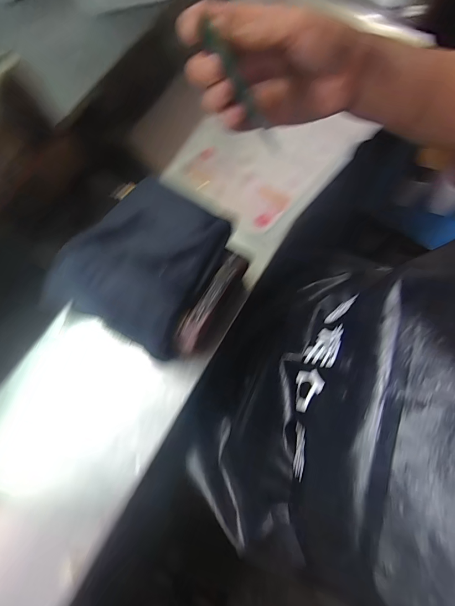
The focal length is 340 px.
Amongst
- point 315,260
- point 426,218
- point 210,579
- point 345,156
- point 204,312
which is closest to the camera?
point 204,312

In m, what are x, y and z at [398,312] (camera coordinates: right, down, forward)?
(0.123, 0.007, 0.245)

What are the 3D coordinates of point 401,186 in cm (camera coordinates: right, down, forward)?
(37.4, -25.2, 73.1)

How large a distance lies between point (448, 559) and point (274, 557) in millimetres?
230

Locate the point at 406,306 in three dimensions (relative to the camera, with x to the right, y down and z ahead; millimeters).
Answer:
(128, 2, 242)

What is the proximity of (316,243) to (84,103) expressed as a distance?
1.987 ft

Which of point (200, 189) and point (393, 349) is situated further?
point (200, 189)

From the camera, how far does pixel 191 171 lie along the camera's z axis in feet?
1.571

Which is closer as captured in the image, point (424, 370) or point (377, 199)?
point (424, 370)

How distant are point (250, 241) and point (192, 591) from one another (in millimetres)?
671

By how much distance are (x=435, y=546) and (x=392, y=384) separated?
0.293ft

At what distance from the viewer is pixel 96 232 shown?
350mm

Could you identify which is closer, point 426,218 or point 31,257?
point 31,257

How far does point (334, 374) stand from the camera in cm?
29.9

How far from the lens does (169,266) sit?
33.7 cm

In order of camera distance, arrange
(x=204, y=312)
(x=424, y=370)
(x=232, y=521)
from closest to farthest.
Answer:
1. (x=424, y=370)
2. (x=204, y=312)
3. (x=232, y=521)

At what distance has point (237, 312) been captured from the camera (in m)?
0.419

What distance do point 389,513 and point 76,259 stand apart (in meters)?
0.329

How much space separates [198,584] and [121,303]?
0.648 m

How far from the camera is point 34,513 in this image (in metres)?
0.384

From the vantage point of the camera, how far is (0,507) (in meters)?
0.388

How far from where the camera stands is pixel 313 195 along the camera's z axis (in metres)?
0.444

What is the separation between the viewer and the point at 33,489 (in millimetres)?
398
